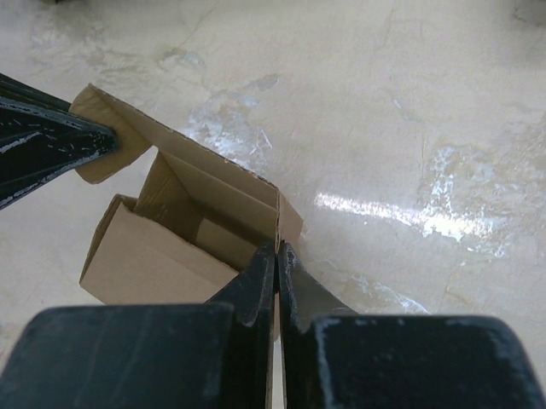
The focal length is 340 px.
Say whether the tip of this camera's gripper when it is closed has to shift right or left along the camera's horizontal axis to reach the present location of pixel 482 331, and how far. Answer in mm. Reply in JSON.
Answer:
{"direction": "right", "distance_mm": 21}

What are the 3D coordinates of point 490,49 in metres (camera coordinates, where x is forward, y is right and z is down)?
(0.272, 0.173, -0.131)

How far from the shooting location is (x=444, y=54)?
27.8 cm

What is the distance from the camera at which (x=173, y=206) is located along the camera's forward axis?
0.221 m

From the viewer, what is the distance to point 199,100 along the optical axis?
311 millimetres

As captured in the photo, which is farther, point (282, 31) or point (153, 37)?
point (153, 37)

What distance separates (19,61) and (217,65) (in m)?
0.221

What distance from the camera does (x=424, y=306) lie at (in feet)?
0.856

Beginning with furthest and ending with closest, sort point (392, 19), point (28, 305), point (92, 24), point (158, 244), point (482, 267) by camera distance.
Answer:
point (92, 24) → point (28, 305) → point (392, 19) → point (482, 267) → point (158, 244)

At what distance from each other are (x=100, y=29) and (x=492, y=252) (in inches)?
16.43

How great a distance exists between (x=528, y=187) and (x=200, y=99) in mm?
285

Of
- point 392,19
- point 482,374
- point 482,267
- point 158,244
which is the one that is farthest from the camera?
point 392,19

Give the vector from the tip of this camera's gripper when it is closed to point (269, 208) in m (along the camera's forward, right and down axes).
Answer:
(0.024, -0.004, -0.019)

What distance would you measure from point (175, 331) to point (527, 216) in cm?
30.0

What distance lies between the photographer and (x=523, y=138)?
0.857ft

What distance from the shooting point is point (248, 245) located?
9.84 inches

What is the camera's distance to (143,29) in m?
0.329

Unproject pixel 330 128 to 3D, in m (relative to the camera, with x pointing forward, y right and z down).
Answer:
(0.288, 0.044, -0.070)

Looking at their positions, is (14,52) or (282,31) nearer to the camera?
(282,31)

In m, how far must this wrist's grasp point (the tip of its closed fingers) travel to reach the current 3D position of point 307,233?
0.134

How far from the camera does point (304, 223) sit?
283 mm

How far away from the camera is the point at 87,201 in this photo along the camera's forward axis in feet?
1.049

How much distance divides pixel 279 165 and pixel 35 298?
10.48 inches

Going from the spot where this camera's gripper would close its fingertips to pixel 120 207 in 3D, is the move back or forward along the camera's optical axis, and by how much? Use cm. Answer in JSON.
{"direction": "forward", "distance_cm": 4.0}

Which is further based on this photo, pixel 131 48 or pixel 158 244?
pixel 131 48

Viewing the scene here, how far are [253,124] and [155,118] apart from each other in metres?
0.097

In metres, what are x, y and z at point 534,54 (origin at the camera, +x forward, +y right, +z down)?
(0.266, 0.204, -0.124)
